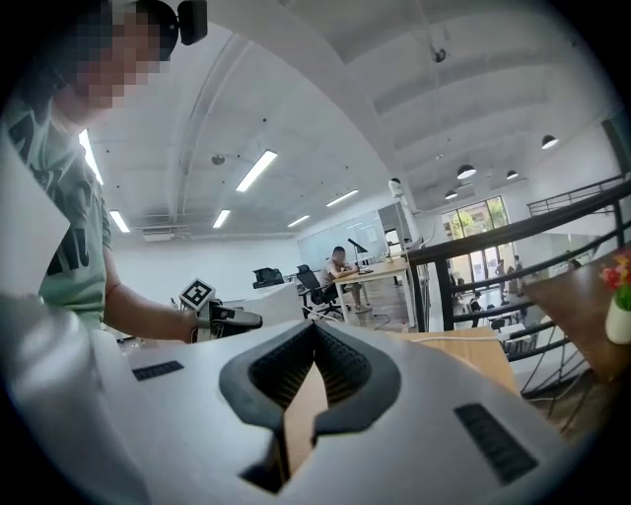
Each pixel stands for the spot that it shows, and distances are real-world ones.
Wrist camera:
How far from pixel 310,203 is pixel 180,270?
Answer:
5.57 metres.
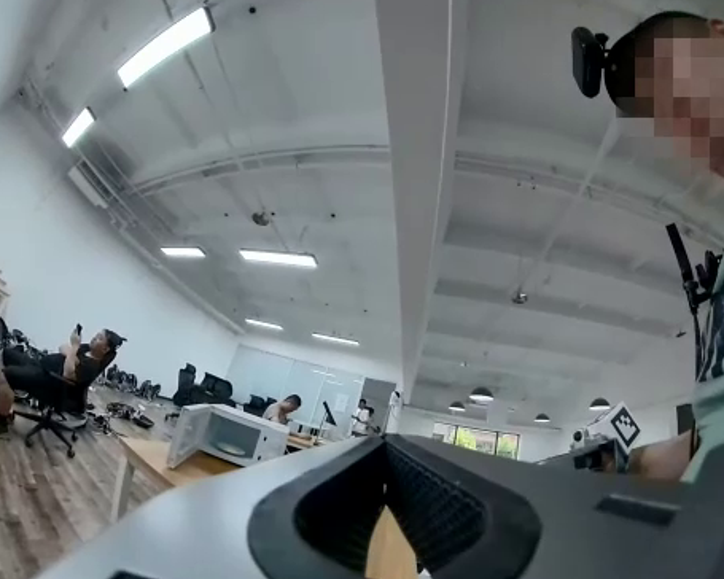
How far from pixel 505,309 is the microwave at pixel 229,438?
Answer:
4.50 metres.
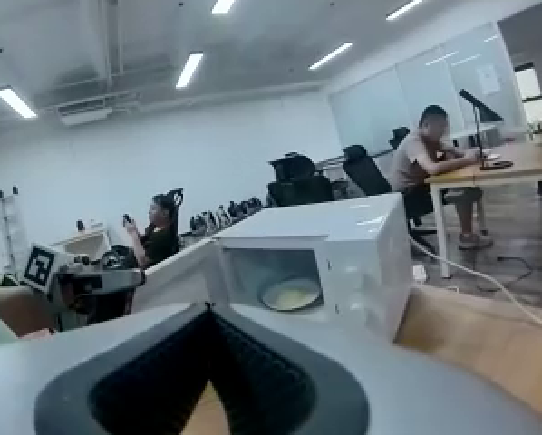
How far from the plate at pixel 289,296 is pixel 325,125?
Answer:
6.47 metres.
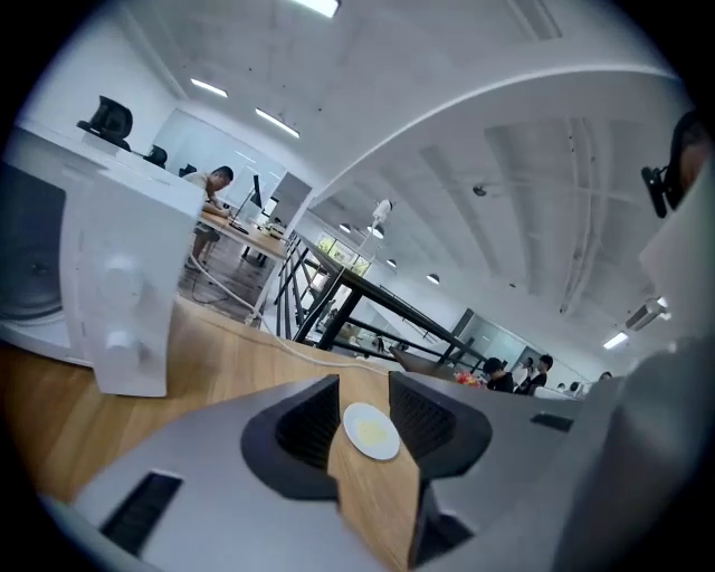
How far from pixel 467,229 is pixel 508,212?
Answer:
1.48 metres.
